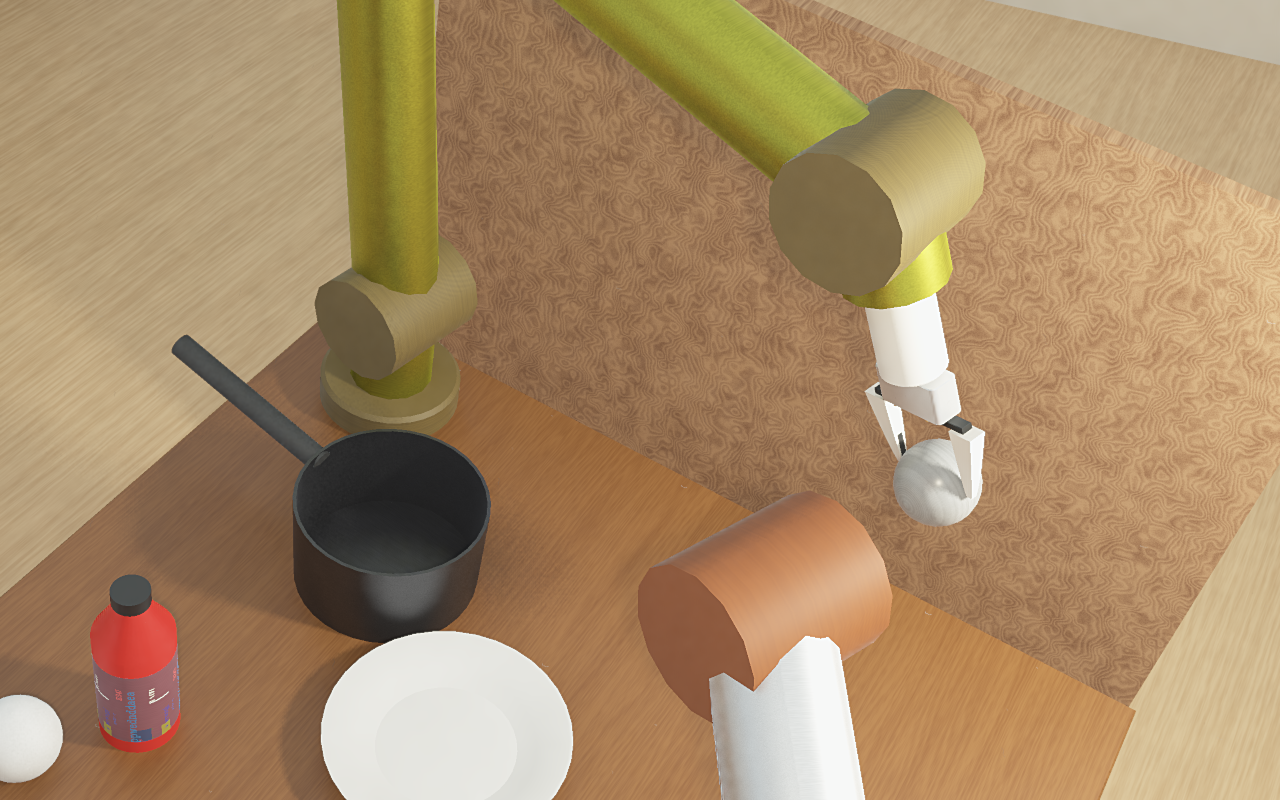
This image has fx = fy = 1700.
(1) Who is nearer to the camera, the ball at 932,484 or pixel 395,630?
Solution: The ball at 932,484, it seems.
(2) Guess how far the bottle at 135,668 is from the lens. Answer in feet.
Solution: 4.2 ft.
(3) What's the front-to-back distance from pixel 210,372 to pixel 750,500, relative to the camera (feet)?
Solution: It's 1.2 ft farther away.
